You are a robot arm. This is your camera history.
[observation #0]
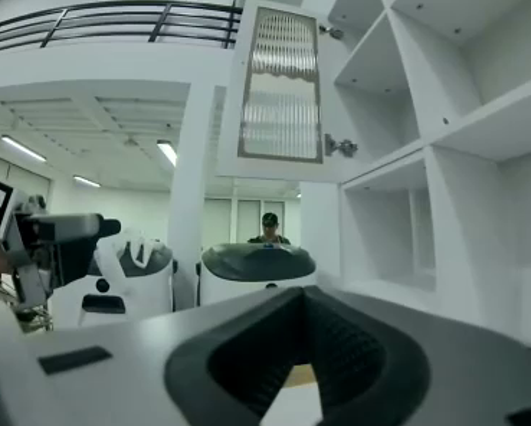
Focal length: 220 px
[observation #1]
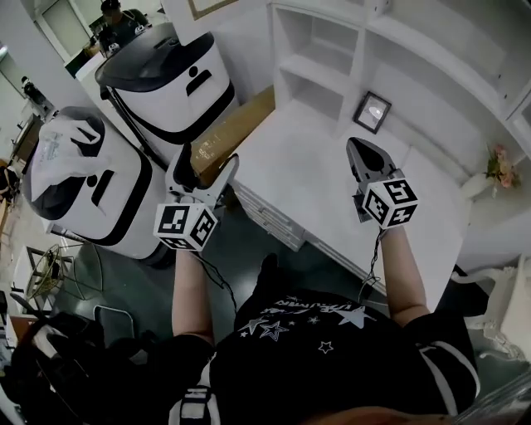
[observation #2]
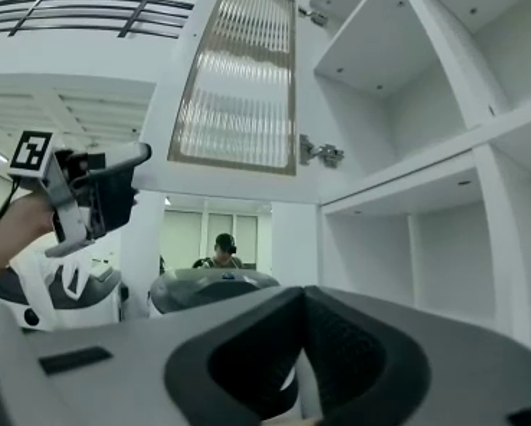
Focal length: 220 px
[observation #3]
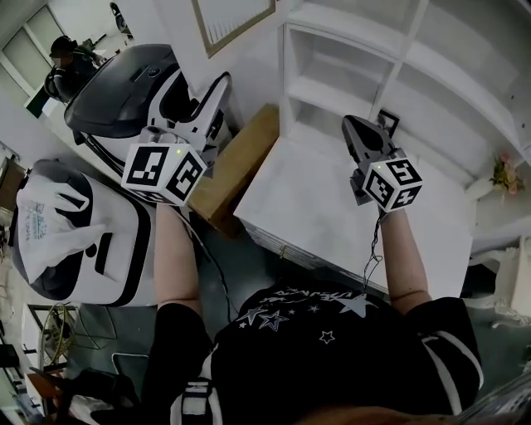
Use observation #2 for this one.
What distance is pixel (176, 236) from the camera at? 5428 mm
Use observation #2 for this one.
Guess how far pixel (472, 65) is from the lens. 146 mm
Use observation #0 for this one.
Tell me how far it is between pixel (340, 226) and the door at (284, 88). 399 mm
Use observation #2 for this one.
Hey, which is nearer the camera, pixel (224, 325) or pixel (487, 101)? Pixel (224, 325)
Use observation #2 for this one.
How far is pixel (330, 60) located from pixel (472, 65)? 311 mm
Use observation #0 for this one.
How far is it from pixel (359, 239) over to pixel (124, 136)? 3778 mm
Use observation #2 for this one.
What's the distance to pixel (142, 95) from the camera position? 1621 mm
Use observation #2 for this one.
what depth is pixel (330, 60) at 385 mm
